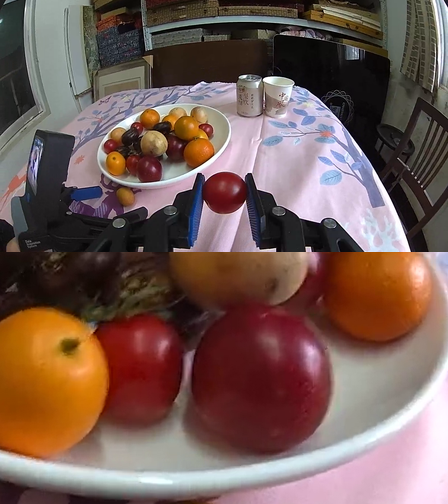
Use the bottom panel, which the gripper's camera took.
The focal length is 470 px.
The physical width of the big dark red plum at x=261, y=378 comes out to 4 cm.
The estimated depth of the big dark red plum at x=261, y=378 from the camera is 12 cm.
